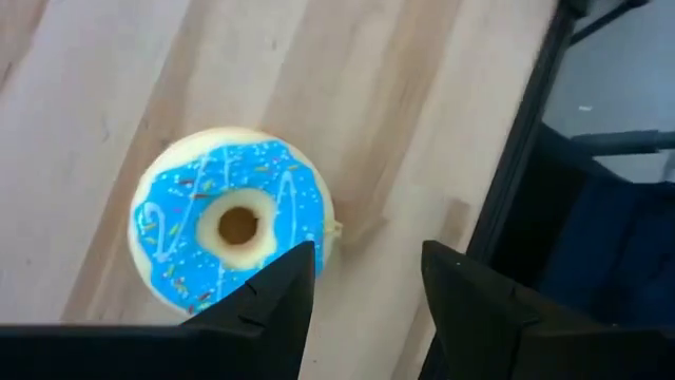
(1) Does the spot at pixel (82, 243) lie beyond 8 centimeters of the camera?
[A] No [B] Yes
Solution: [B] Yes
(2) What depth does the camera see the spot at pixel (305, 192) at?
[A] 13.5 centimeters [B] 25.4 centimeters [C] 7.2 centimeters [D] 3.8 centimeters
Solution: [A] 13.5 centimeters
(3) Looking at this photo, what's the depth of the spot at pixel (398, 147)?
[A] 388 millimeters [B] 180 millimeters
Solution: [B] 180 millimeters
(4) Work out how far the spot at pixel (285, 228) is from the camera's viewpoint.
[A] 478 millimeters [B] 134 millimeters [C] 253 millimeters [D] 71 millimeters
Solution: [B] 134 millimeters
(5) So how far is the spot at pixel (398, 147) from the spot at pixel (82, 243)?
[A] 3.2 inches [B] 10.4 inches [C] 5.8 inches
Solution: [C] 5.8 inches
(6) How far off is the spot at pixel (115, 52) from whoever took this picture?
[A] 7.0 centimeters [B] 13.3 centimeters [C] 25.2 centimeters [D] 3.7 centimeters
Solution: [B] 13.3 centimeters
